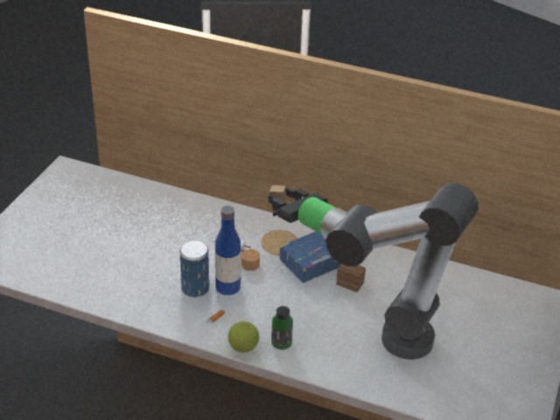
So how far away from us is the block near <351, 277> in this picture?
approximately 2.26 meters
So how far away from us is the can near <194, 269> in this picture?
approximately 2.19 meters
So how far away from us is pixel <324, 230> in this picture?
approximately 1.97 meters
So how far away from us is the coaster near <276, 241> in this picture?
approximately 2.41 meters
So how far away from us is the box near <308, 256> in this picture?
approximately 2.30 meters
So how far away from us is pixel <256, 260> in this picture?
approximately 2.31 meters
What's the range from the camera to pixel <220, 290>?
approximately 2.25 meters
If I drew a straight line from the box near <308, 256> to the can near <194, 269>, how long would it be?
approximately 0.29 meters
